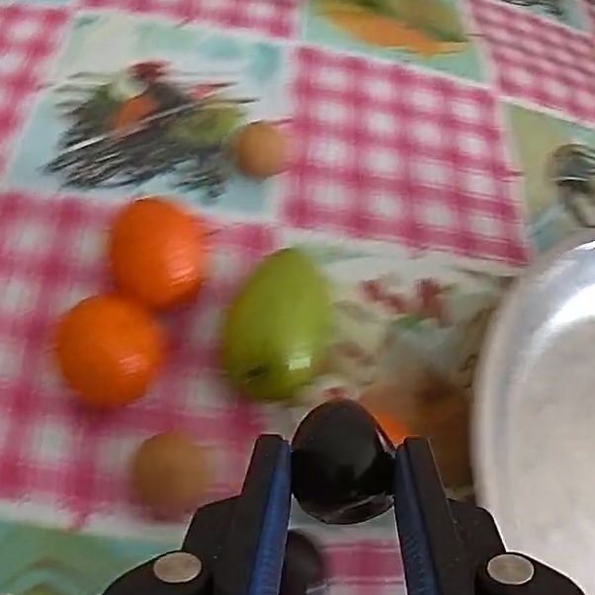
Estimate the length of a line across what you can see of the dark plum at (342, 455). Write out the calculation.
Actual span ≈ 2.8 cm
Edges: (342, 399), (342, 524)
Span in the image = 524 - 399 = 125 px
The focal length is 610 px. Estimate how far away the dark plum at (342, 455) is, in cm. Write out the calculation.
Distance from the camera = focal length · actual span / span in the image = 610 · 2.8 / 125 = 13.7 cm
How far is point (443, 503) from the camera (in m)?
0.097
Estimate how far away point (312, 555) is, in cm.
17.7
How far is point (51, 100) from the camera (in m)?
0.253
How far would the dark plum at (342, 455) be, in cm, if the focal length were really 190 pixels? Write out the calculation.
Distance from the camera = focal length · actual span / span in the image = 190 · 2.8 / 125 = 4.3 cm
